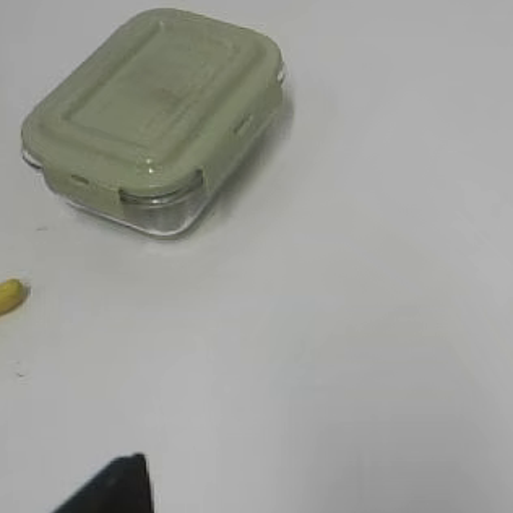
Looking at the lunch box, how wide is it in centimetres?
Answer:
10.6 cm
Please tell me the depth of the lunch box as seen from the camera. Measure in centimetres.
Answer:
42.0 cm
